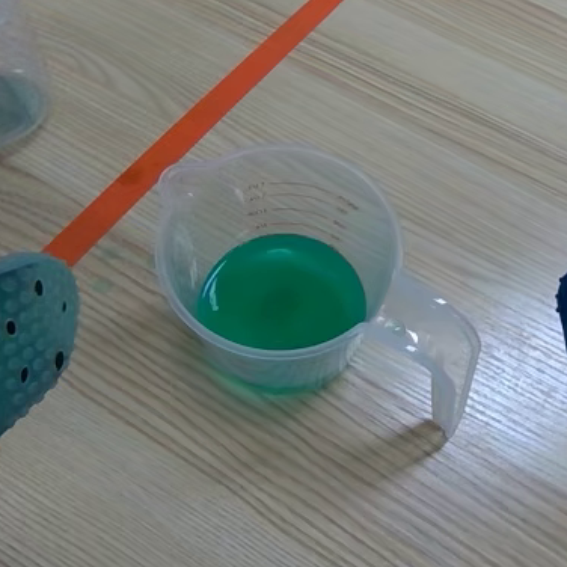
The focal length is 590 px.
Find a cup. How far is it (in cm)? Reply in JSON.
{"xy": [240, 196], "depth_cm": 25.8}
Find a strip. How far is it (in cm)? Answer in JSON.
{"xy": [97, 219], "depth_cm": 31.9}
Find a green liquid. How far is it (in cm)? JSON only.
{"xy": [284, 291], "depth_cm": 29.2}
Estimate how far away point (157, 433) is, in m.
0.268
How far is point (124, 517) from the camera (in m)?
0.250
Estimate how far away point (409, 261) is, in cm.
32.7
